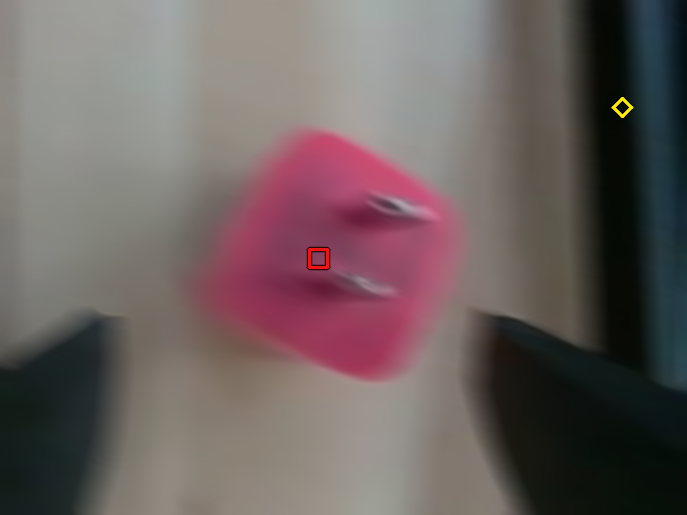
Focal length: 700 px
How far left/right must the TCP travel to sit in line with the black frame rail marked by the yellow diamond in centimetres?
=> 7.5 cm right
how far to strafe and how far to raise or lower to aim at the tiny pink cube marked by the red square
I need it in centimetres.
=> 0.1 cm right, then 1.3 cm up
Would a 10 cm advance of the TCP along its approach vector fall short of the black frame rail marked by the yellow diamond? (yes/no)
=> no
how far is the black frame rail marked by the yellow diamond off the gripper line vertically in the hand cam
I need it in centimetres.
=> 2.7 cm up
